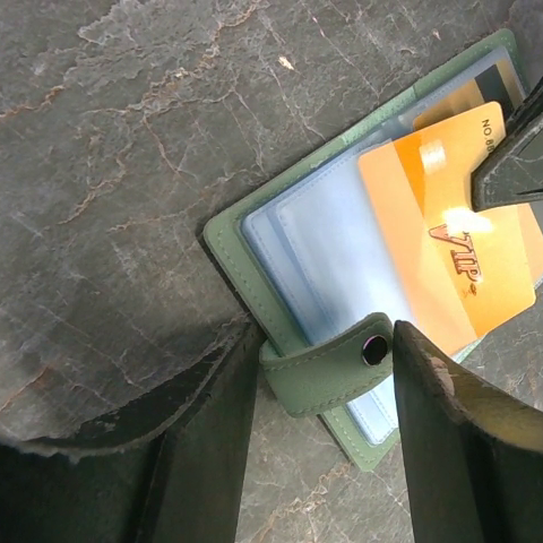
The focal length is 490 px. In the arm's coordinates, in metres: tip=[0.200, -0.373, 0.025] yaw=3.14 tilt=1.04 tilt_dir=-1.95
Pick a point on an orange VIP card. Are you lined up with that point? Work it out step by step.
Orange VIP card: at (437, 266)
Where the gripper would land if lowered straight down: (323, 334)
Gap right in the image ≈ 0.052 m
Gap up in the image ≈ 0.022 m
Image right, in the arm's axes = (cos(yaw), sin(yaw)) = (cos(3.14), sin(3.14)) = (-1.000, 0.002)
Image up, in the arm's axes = (-sin(yaw), cos(yaw)) = (-0.002, -1.000)
Move = gap right · image right + gap up · image up = 0.052 · (-1.000, 0.002) + 0.022 · (-0.002, -1.000) = (-0.052, -0.022) m
Goal = tip + move = (0.200, -0.373) + (-0.052, -0.022) = (0.148, -0.395) m
Distance to move = √((-0.052)² + (-0.022)²) = 0.056 m
Lined up (within 0.02 m)? 0.056 ≥ 0.02, so no
